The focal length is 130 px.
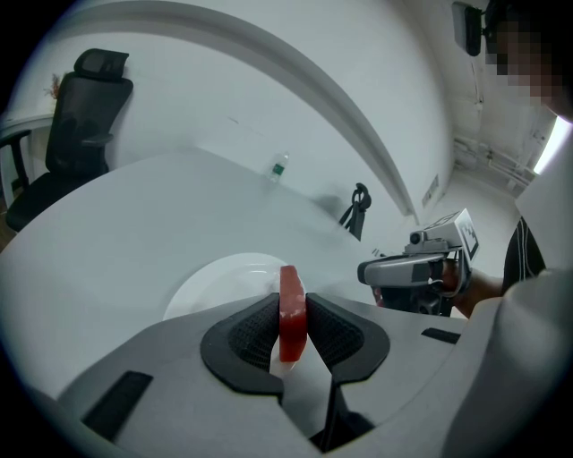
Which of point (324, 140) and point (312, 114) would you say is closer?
point (312, 114)

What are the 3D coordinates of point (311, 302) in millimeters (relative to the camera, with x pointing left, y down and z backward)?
(-17, 58, -97)

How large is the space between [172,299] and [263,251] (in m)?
0.15

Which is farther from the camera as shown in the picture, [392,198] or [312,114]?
[392,198]

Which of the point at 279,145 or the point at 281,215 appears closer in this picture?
the point at 281,215

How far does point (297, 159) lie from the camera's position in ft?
2.93

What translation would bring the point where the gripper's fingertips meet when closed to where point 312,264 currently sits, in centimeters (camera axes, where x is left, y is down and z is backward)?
(-3.7, 1.8, -15.7)

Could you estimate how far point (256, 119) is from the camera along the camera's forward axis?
668 millimetres

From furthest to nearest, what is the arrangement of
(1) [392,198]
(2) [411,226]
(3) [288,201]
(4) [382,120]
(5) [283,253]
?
1. (2) [411,226]
2. (1) [392,198]
3. (4) [382,120]
4. (3) [288,201]
5. (5) [283,253]

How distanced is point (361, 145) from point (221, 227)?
4.128 feet

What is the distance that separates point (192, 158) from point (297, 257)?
53.1 centimetres

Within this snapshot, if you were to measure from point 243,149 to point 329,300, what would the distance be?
0.91m

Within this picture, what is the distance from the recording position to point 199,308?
0.09 m

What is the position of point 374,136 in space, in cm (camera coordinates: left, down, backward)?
(-65.5, -71.6, -82.3)

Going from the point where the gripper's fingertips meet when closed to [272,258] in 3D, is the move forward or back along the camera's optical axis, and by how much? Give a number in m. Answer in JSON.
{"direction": "forward", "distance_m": 0.086}

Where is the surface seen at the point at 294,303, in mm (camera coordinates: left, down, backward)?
(-3, 58, -96)

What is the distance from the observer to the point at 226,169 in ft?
1.72

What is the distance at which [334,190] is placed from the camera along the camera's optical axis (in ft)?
3.76

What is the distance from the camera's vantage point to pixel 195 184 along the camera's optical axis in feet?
0.91

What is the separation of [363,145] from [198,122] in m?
1.22

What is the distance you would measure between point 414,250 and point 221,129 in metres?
0.97

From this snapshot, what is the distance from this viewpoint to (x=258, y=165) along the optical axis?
0.84 meters

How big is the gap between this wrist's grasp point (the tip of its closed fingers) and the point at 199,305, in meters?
0.09

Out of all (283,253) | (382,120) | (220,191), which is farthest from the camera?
(382,120)

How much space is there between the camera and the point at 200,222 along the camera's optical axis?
7.48 inches

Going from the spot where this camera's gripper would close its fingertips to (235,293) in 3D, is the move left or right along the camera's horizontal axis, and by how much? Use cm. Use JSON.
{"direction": "left", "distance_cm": 6.4}

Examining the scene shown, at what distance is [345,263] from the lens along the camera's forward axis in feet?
1.20
